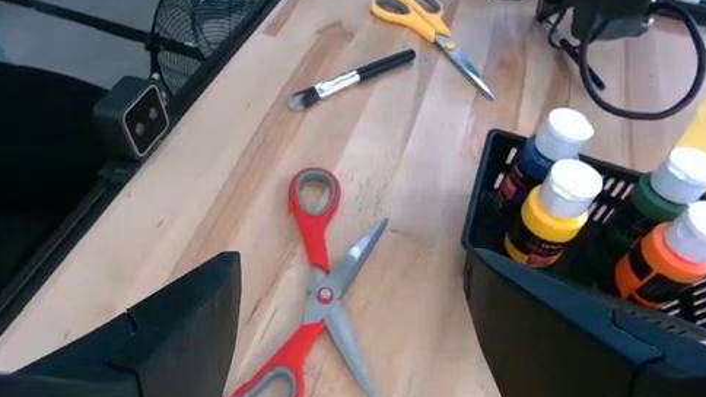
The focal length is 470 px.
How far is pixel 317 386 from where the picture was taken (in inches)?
10.82

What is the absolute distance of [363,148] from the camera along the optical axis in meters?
0.396

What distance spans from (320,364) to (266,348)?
0.034m

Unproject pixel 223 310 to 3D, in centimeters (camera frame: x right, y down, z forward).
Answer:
(-2.4, 2.1, 8.8)

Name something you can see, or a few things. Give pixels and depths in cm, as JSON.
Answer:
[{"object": "red scissors", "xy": [323, 294], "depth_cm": 30.6}]

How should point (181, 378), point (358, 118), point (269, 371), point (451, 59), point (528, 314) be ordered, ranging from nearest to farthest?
point (181, 378) < point (528, 314) < point (269, 371) < point (358, 118) < point (451, 59)

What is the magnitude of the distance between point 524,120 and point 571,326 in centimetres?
39.6

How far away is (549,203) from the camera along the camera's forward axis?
26.6 cm

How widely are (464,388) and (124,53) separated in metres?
1.851

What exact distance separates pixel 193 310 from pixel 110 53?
1968mm

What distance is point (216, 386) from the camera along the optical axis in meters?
0.087

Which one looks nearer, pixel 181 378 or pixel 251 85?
pixel 181 378

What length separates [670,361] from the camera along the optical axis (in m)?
0.064

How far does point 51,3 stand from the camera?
1889mm

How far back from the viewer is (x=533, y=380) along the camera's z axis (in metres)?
0.089

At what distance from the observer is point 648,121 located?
0.459 m

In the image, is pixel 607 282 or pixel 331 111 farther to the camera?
pixel 331 111

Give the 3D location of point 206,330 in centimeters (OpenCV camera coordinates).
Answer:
(-2.5, 2.3, 8.0)
